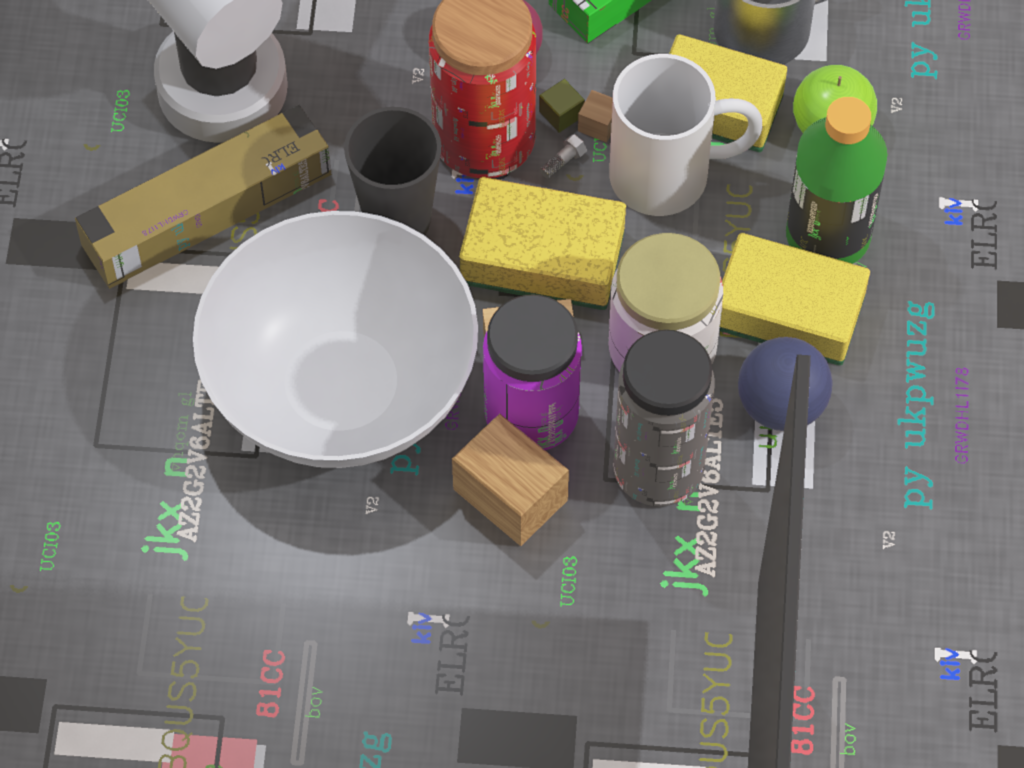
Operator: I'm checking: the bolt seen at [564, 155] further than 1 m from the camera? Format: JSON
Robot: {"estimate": true}
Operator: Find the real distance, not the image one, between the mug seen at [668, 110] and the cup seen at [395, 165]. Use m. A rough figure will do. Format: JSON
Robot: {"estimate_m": 0.2}
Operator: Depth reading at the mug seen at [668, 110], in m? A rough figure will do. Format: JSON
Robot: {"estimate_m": 2.2}
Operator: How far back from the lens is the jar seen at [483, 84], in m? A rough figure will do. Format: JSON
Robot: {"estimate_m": 2.1}
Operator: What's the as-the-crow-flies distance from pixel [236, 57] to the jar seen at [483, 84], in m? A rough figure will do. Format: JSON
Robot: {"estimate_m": 0.2}
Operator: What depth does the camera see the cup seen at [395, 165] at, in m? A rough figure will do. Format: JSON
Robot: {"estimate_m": 2.2}
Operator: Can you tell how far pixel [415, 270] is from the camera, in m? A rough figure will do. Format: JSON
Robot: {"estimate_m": 2.1}
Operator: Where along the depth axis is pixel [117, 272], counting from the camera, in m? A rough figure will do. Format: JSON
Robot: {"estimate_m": 2.2}
